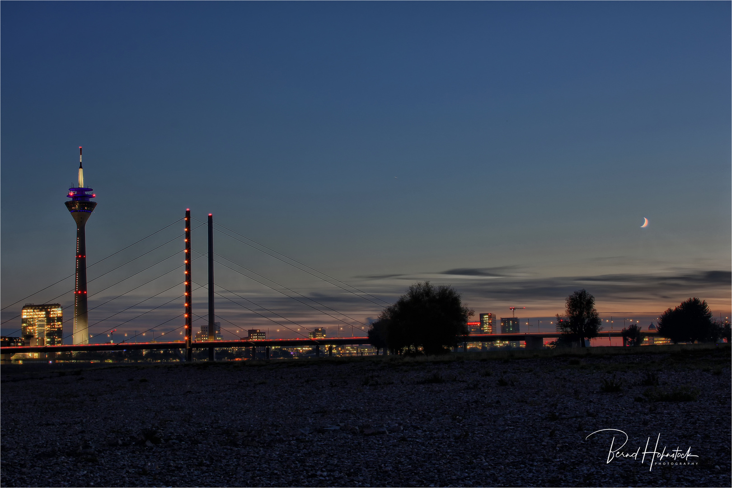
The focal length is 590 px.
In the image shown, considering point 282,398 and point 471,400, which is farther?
point 282,398

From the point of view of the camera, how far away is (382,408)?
63.4 ft

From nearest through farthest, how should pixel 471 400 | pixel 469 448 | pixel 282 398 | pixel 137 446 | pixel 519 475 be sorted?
1. pixel 519 475
2. pixel 469 448
3. pixel 137 446
4. pixel 471 400
5. pixel 282 398

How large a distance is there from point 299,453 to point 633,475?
6.95 metres

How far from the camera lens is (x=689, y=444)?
1170cm

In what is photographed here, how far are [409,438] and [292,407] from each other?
8080 mm

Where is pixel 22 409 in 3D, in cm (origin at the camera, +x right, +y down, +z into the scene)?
(-1607, 773, 2745)

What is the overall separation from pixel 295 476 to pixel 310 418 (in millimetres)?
6653

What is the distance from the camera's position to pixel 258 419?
18859 millimetres

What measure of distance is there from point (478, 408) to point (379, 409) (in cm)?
332

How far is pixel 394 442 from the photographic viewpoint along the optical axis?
546 inches

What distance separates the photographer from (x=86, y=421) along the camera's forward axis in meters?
20.9

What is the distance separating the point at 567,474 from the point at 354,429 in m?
6.35

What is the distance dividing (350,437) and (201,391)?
19.1m

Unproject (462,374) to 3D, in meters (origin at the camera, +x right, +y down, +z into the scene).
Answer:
(4.91, 6.60, 29.67)

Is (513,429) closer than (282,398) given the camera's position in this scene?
Yes

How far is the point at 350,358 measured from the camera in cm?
6325

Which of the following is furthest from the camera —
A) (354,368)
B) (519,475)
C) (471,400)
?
(354,368)

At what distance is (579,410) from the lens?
52.2 feet

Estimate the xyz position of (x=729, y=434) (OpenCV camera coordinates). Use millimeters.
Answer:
(7585, 3960, 12219)

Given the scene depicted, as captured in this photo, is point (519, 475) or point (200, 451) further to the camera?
point (200, 451)

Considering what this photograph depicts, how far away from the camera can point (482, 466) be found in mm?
11352

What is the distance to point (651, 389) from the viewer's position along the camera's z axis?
61.0ft
